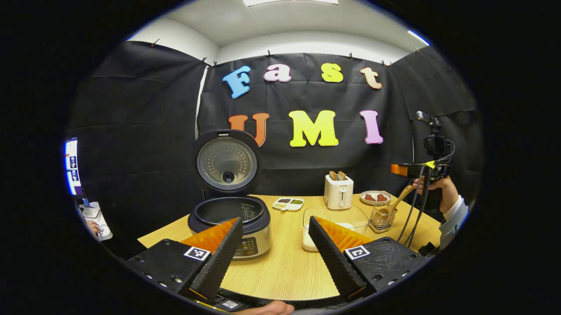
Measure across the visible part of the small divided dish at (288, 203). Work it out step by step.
True span ≈ 15.8 cm
Edges: (272, 203), (303, 205)
Apparent span = √((303 − 272)² + (205 − 203)²) = 31 px
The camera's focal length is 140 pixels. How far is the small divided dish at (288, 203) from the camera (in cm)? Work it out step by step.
Depth = focal length × true span / apparent span = 140 × 15.8 / 31 = 71.4 cm
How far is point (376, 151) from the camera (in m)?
0.804
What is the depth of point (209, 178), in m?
0.415
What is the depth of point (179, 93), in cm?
74.2
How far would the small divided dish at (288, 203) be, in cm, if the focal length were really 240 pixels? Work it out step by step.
Depth = focal length × true span / apparent span = 240 × 15.8 / 31 = 122.3 cm
